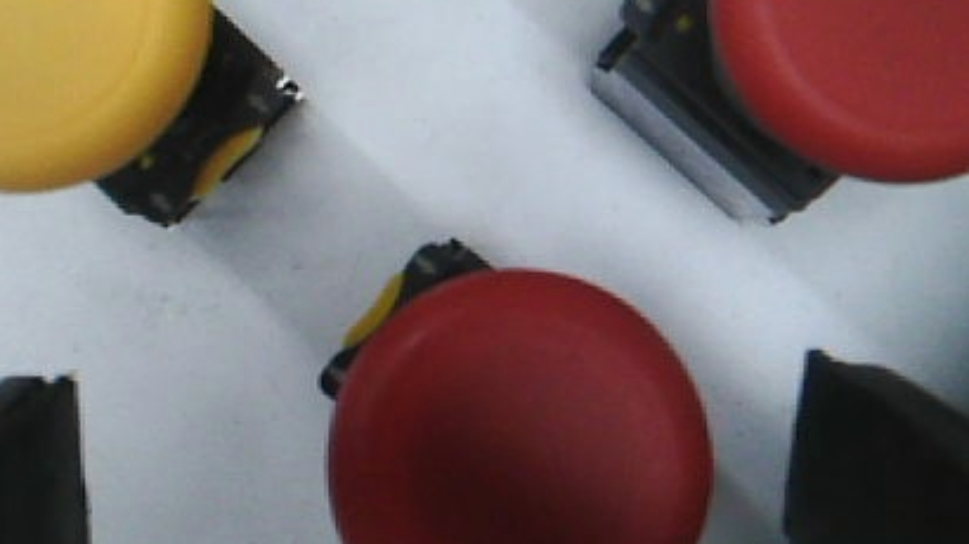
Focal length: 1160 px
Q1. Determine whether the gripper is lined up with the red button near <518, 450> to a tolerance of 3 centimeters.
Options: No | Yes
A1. Yes

